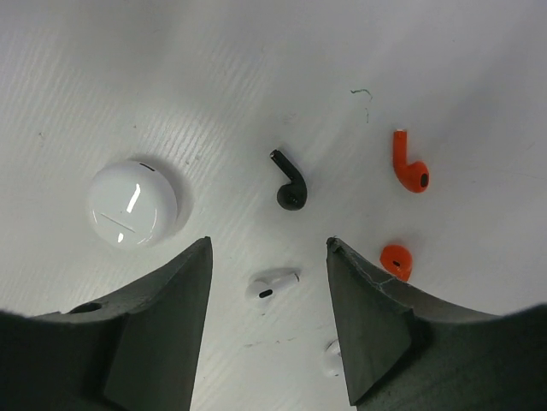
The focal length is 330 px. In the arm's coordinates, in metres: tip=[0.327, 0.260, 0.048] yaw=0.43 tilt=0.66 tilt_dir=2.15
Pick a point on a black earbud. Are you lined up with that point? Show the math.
Black earbud: at (291, 194)
Spot straight below the gripper: (277, 221)
Gap right in the picture ~ 0.009 m
Gap up in the picture ~ 0.017 m
Picture right, in the arm's axes = (cos(yaw), sin(yaw)) = (cos(0.43), sin(0.43)) = (0.909, 0.417)
Picture up, in the arm's axes = (-sin(yaw), cos(yaw)) = (-0.417, 0.909)
Move = gap right * picture right + gap up * picture up = 0.009 * (0.909, 0.417) + 0.017 * (-0.417, 0.909) = (0.001, 0.019) m
New position = tip + move = (0.327, 0.260) + (0.001, 0.019) = (0.328, 0.279) m
Distance to move = sqrt(0.001**2 + 0.019**2) = 0.019 m
Lined up (within 0.02 m)? 0.019 < 0.02, so yes
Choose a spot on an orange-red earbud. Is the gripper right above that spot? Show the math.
Orange-red earbud: at (413, 175)
Spot straight below the gripper: (277, 221)
Gap right in the picture ~ 0.067 m
Gap up in the picture ~ 0.029 m
Picture right, in the arm's axes = (cos(yaw), sin(yaw)) = (cos(0.43), sin(0.43)) = (0.909, 0.417)
Picture up, in the arm's axes = (-sin(yaw), cos(yaw)) = (-0.417, 0.909)
Move = gap right * picture right + gap up * picture up = 0.067 * (0.909, 0.417) + 0.029 * (-0.417, 0.909) = (0.049, 0.054) m
New position = tip + move = (0.327, 0.260) + (0.049, 0.054) = (0.376, 0.314) m
Distance to move = sqrt(0.049**2 + 0.054**2) = 0.073 m
Lined up (within 0.02 m)? 0.073 >= 0.02, so no
